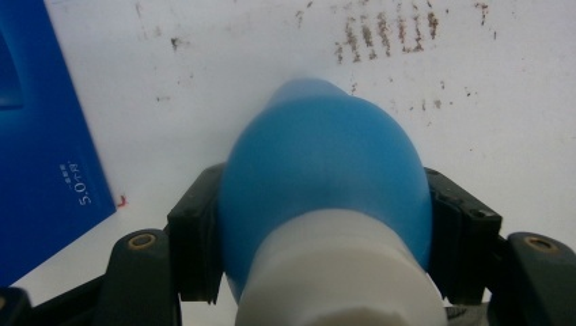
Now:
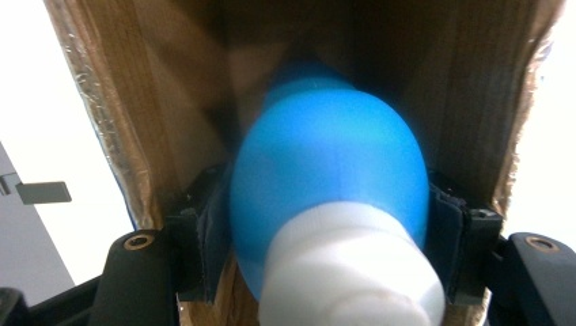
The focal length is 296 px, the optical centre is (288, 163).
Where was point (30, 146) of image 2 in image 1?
out of view
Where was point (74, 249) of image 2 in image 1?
out of view
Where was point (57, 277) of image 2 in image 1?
out of view
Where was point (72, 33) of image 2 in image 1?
out of view
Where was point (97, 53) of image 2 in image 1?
out of view
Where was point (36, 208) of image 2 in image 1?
out of view
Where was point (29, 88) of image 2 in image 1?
out of view
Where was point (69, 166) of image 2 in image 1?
out of view
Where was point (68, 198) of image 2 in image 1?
out of view
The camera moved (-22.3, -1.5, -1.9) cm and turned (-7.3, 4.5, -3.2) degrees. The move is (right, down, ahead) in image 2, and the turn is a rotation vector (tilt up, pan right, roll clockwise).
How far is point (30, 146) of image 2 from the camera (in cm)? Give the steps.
Match in image 1: out of view, so can't triangulate
Estimated depth ~ 25.5 cm
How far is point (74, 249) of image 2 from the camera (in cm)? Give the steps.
Match in image 1: out of view, so can't triangulate
Estimated depth ~ 30.0 cm
